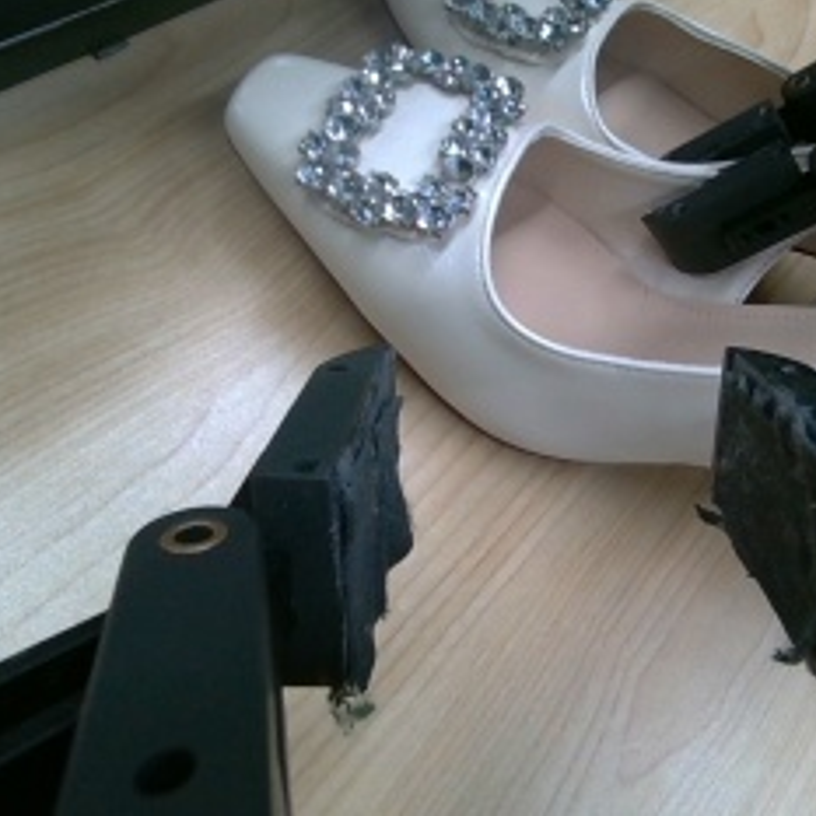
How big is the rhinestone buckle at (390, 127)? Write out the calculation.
Actual size ~ 3.9 cm
Opposite edges: (337, 98), (481, 177)
Size in the image = sqrt((481 - 337)**2 + (177 - 98)**2) = 164 px
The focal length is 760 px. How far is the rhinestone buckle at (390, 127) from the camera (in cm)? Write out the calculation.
Distance = focal length * actual size / size in the image = 760 * 3.9 / 164 = 18.1 cm
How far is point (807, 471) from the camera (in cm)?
8.4
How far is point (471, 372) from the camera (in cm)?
17.9
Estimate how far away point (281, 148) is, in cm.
17.7
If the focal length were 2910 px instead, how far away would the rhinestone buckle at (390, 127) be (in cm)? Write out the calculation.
Distance = focal length * actual size / size in the image = 2910 * 3.9 / 164 = 69.2 cm
